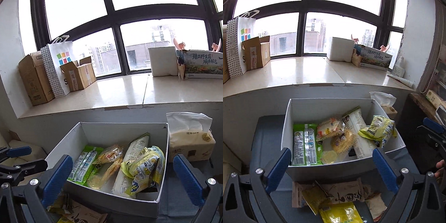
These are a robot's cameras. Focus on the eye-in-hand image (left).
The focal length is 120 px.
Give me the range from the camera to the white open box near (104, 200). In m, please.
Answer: 0.186 metres
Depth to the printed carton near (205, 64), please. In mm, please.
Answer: 473 millimetres
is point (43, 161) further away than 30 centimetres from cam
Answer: no
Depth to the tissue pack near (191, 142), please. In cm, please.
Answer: 25.3 centimetres
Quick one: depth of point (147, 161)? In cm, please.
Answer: 18.6 centimetres
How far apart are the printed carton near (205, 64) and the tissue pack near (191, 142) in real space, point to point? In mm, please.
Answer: 496 millimetres
